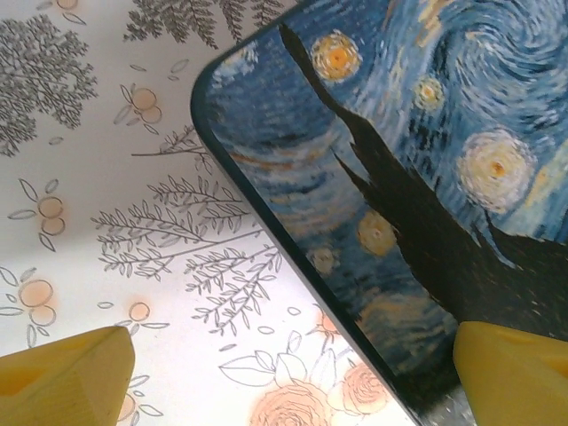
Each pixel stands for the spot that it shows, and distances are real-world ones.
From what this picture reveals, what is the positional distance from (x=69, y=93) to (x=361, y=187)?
5.32 inches

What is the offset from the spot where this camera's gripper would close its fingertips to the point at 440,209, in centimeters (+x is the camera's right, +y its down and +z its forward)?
(4.1, -3.5, 0.2)

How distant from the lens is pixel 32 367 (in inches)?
2.77

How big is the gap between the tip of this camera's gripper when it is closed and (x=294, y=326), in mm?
72

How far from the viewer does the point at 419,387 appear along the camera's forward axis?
0.093 metres

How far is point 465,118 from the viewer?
3.82 inches

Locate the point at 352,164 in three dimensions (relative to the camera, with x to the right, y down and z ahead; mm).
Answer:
(18, -13, 94)

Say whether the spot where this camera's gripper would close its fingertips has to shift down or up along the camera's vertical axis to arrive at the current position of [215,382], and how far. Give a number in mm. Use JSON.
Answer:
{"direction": "down", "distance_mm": 43}

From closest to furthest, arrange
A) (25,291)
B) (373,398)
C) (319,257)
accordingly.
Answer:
(319,257) < (25,291) < (373,398)

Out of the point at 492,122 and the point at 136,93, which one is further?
the point at 136,93

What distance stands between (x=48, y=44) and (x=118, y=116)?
42mm

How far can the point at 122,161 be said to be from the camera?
0.152 m

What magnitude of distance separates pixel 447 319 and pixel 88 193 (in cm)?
14.7

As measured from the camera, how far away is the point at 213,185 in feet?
0.519

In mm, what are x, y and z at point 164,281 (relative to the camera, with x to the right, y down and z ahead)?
(-55, 31, 154)

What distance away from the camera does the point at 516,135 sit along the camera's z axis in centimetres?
9.8

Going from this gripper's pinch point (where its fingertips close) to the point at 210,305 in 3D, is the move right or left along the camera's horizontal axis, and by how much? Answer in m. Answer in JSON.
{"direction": "left", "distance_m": 0.037}

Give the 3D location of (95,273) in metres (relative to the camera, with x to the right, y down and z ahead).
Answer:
(-0.084, 0.026, 0.150)

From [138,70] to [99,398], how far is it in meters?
0.132

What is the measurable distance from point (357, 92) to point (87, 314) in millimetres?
142

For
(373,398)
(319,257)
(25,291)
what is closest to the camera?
(319,257)

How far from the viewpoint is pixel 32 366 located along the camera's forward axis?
70 mm

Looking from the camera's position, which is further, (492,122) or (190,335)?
(190,335)

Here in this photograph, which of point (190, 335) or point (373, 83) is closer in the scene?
point (373, 83)

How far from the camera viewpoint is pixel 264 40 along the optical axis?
0.303 ft

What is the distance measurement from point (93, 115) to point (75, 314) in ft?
0.286

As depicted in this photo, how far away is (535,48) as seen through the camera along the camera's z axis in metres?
0.099
